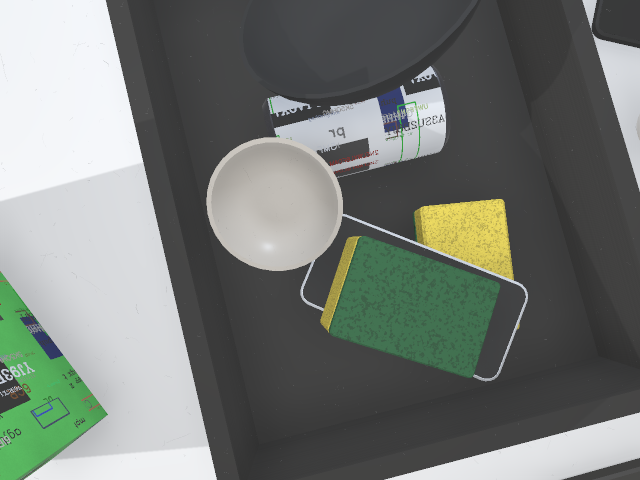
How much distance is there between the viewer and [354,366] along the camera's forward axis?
0.337m

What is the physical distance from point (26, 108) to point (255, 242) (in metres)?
0.231

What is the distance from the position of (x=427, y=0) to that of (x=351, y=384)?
280 mm

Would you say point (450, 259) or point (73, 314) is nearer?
point (450, 259)

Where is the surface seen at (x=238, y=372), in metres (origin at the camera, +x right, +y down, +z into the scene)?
(-0.061, 0.100, 0.326)

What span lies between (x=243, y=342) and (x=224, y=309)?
0.031m

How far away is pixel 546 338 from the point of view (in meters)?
0.339

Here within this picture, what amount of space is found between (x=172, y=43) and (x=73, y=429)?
0.299 meters

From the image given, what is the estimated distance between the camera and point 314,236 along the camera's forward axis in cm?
29.0

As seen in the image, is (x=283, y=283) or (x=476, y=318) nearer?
(x=476, y=318)

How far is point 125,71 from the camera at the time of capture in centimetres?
27.7

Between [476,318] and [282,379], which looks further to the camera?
[282,379]

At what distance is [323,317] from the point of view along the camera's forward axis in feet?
0.910

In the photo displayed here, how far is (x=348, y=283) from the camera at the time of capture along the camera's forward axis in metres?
0.251

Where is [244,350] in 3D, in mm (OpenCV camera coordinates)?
(-59, 86, 338)

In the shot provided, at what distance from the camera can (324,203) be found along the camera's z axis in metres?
0.286

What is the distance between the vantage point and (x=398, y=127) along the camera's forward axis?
0.938 feet
